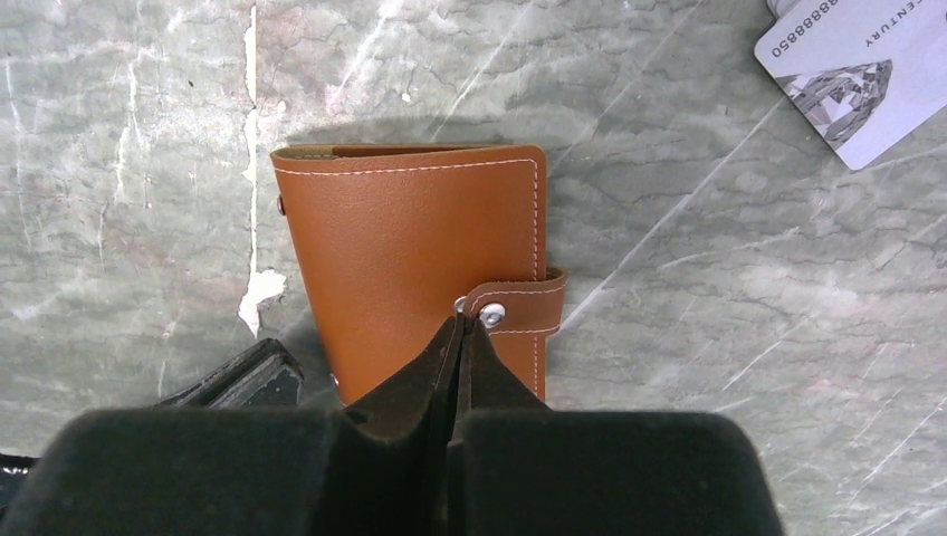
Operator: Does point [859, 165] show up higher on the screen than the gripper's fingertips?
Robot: Yes.
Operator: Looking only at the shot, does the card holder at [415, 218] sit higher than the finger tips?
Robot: Yes.
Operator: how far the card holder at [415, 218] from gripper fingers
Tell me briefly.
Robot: The gap is 37 mm.
